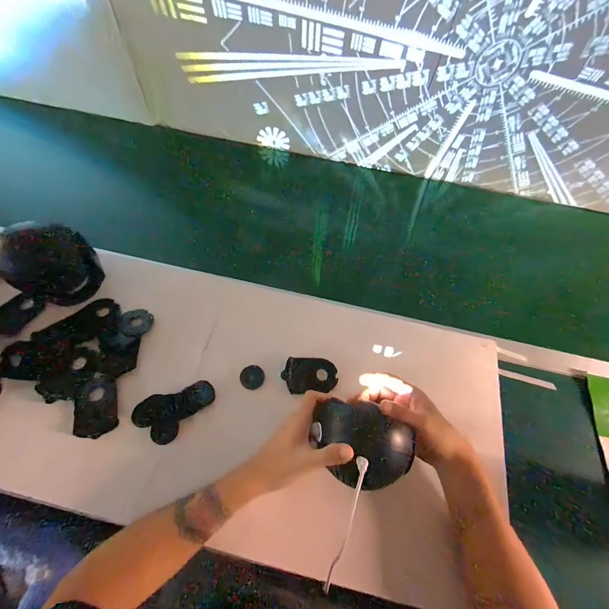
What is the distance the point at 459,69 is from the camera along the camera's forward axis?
0.586 meters

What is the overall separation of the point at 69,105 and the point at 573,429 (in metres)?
1.208

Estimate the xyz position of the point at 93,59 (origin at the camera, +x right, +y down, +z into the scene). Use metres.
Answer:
(-0.464, -0.540, 0.678)

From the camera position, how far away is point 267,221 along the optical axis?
91.8 cm

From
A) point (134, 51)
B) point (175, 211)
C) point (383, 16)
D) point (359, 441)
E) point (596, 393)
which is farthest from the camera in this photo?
point (175, 211)

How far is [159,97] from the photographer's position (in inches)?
30.85

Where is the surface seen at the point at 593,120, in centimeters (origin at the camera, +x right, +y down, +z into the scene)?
(57.6, -36.6, 61.4)

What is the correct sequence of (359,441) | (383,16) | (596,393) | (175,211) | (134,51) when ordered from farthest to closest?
(175,211) → (134,51) → (596,393) → (383,16) → (359,441)

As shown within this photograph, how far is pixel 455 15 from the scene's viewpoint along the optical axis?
20.72 inches

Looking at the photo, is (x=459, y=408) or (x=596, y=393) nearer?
(x=459, y=408)

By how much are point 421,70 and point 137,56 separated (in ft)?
2.079

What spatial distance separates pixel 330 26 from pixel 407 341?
62.9 centimetres

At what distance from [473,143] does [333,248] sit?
0.432 metres

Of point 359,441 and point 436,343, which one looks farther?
point 436,343

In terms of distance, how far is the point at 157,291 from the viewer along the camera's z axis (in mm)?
550

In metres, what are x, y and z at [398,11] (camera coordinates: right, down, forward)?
(0.166, -0.514, 0.541)

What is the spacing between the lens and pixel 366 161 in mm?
785

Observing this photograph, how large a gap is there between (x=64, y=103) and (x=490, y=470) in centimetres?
110.2

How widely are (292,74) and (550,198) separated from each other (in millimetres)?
687

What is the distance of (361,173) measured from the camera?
2.736 ft

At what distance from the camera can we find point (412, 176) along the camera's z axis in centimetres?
80.6

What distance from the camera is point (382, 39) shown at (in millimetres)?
579
